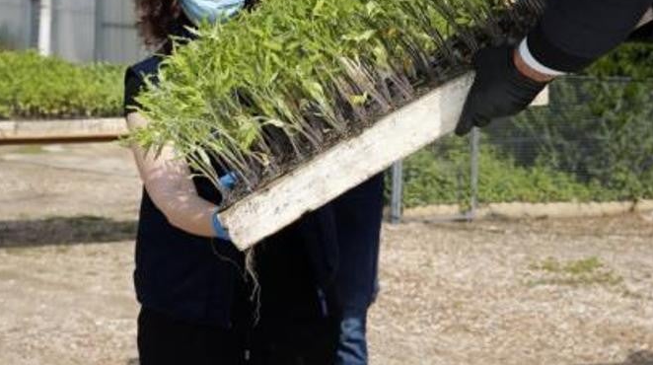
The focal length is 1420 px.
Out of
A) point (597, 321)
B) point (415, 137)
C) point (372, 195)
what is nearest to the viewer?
point (415, 137)

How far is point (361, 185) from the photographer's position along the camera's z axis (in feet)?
15.2

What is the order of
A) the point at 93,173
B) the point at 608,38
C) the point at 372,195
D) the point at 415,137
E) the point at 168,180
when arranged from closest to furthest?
the point at 608,38 < the point at 415,137 < the point at 168,180 < the point at 372,195 < the point at 93,173

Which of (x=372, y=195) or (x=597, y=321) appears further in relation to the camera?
(x=597, y=321)

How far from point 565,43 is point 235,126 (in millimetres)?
855

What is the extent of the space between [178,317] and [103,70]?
30.3 ft

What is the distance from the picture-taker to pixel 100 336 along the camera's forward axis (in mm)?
8337

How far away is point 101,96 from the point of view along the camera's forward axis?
11.2 metres

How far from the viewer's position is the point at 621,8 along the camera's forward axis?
93.9 inches

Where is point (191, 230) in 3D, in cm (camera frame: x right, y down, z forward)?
(-32, 12, 346)

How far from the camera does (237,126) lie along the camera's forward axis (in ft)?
10.2

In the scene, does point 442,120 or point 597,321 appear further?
point 597,321

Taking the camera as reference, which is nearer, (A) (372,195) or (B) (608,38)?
(B) (608,38)

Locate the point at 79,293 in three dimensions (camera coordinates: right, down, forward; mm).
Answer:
(-1637, 737, 9545)

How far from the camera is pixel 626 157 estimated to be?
43.2 ft

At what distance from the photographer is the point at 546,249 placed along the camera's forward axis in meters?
11.5

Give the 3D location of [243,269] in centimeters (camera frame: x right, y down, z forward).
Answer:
(-22, 23, 384)

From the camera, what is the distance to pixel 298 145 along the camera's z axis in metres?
3.10

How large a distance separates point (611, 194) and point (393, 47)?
1046 centimetres

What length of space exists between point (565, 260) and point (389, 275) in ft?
5.22

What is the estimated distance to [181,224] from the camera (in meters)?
3.49

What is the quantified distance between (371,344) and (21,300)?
2.44 meters

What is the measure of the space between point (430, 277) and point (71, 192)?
5319 mm
